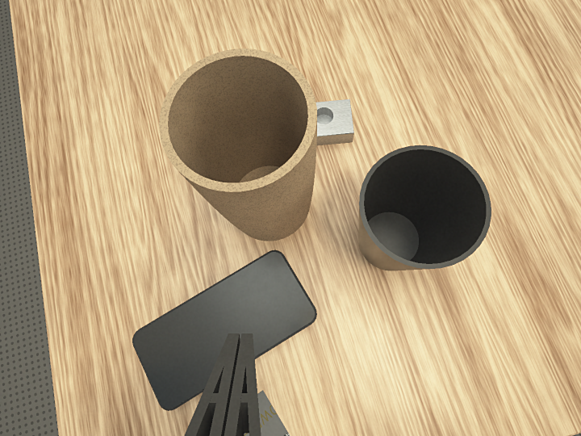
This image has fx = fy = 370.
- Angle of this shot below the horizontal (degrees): 75
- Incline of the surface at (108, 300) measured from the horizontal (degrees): 0
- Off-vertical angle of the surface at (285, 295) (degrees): 90
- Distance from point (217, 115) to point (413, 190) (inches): 6.3
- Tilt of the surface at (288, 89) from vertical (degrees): 0
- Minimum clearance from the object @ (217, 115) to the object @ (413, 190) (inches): 1.3
